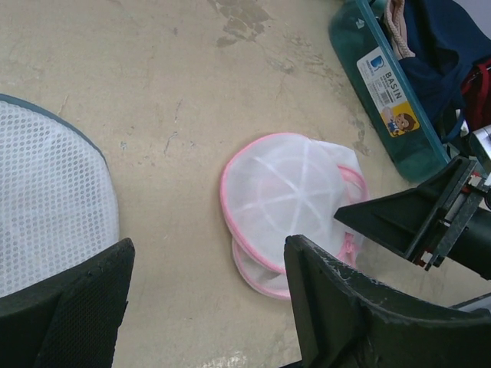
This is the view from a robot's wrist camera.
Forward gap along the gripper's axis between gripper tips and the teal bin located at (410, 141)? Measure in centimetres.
27.8cm in the pointing direction.
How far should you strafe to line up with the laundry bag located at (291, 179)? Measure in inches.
Estimate: 2.8in right.
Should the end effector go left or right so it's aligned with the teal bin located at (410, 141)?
Going by the photo, right.
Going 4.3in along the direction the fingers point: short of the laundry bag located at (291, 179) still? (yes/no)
yes
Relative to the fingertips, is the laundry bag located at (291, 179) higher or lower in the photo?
In the photo, the laundry bag located at (291, 179) appears higher than the fingertips.
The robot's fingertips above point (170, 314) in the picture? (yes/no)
Yes.
